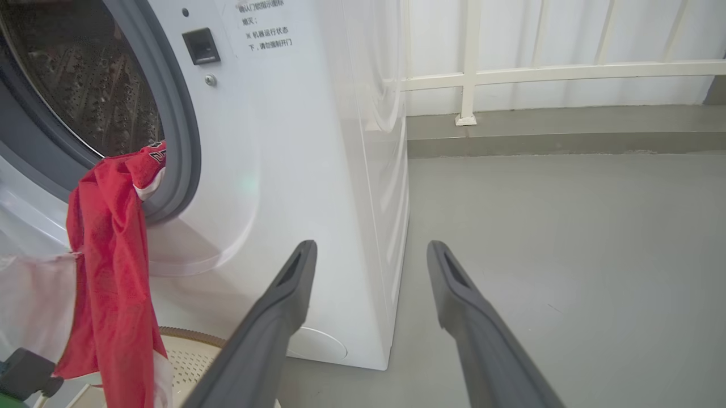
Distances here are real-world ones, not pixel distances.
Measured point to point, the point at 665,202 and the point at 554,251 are 36.2 cm apart.
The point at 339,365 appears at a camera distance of 46.3 cm.
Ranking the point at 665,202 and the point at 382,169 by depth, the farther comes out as the point at 665,202.
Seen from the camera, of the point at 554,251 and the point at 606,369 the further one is the point at 554,251.
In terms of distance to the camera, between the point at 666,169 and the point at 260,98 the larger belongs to the point at 666,169.
